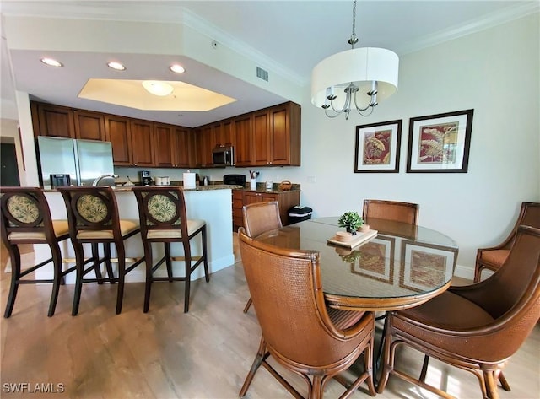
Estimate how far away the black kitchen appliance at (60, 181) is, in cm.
310.7
